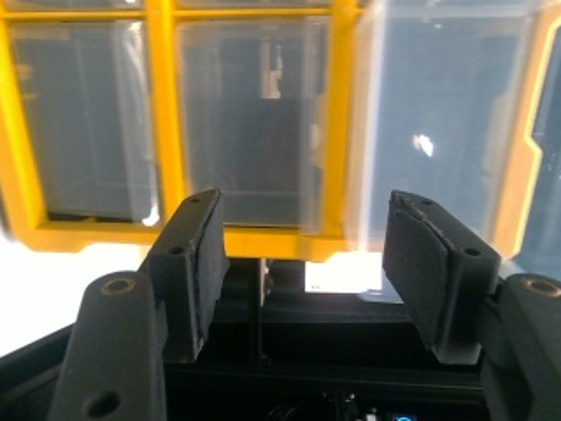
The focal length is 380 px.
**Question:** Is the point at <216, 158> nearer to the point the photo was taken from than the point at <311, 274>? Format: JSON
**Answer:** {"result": true}

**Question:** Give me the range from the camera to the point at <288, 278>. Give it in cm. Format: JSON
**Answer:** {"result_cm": 164.0}

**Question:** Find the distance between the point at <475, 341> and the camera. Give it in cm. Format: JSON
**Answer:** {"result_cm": 7.8}

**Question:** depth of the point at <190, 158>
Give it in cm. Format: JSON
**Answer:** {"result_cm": 22.2}

